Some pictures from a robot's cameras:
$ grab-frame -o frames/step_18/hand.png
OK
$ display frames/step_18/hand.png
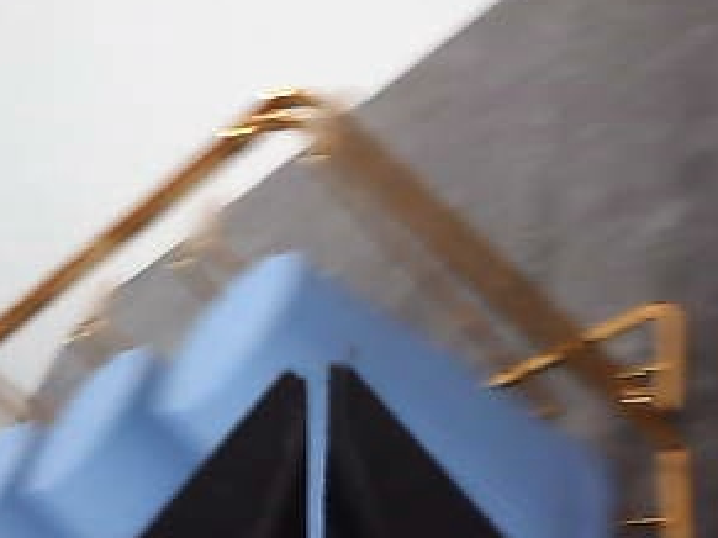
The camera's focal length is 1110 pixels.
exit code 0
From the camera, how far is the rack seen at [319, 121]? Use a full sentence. In this image, the depth of the rack seen at [319, 121] is roughly 32.5 centimeters.
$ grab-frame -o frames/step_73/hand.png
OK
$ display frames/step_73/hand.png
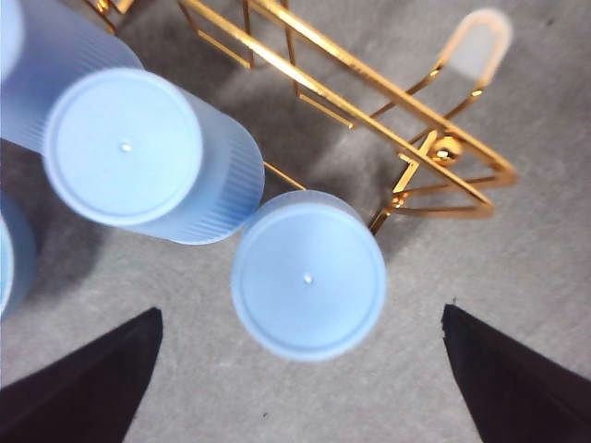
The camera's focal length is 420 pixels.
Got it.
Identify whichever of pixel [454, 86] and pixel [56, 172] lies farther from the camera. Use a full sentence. Of pixel [454, 86] and pixel [56, 172], the more remote from the camera is pixel [454, 86].
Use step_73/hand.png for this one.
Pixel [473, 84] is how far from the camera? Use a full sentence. The z-distance from the camera to pixel [473, 84] is 28.8 centimeters.
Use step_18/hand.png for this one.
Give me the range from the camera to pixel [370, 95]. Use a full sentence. In camera coordinates, pixel [370, 95] has a depth of 85.6 centimeters.
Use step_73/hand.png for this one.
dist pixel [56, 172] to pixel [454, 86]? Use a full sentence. The estimated distance from pixel [454, 86] to pixel [56, 172] is 24.9 centimeters.
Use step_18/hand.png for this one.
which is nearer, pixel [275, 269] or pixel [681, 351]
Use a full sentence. Comparing pixel [275, 269] with pixel [681, 351], the nearer to the camera is pixel [275, 269].
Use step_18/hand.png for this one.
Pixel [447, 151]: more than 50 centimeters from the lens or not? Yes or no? yes
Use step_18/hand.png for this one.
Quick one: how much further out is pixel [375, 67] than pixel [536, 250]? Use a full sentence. Taking pixel [536, 250] as the reference, pixel [375, 67] is farther away by 31.9 centimeters.
